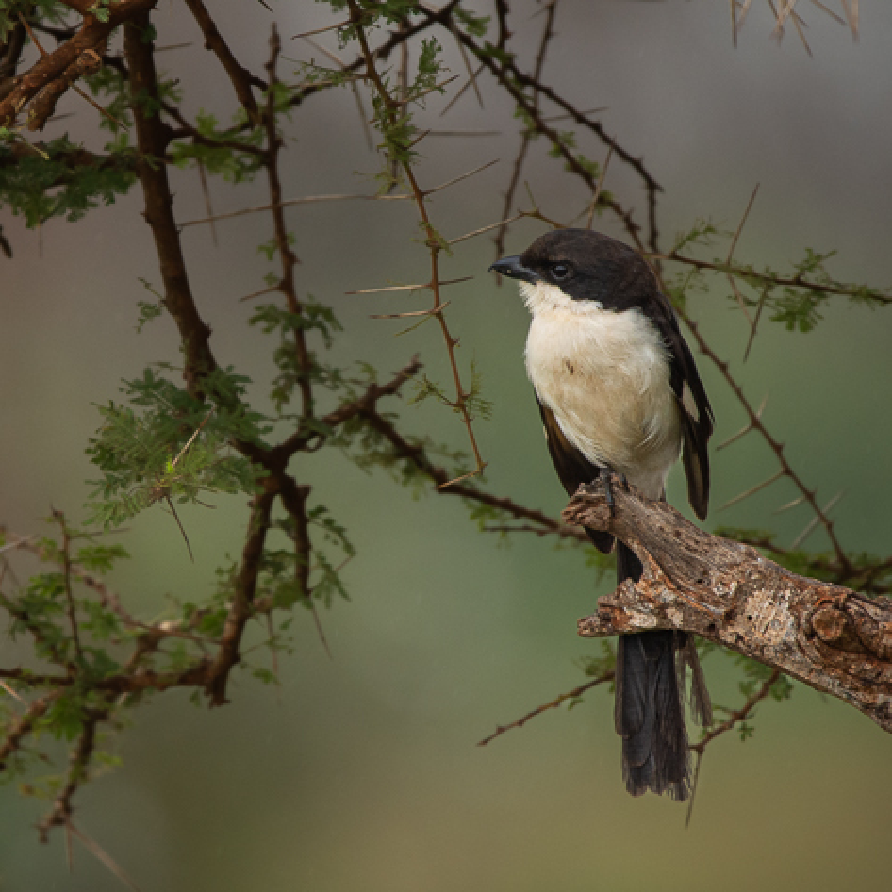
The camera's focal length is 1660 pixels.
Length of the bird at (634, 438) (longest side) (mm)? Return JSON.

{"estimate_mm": 197}

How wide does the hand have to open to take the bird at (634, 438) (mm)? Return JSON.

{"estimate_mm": 53}

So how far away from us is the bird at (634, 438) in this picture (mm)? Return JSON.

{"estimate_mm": 588}

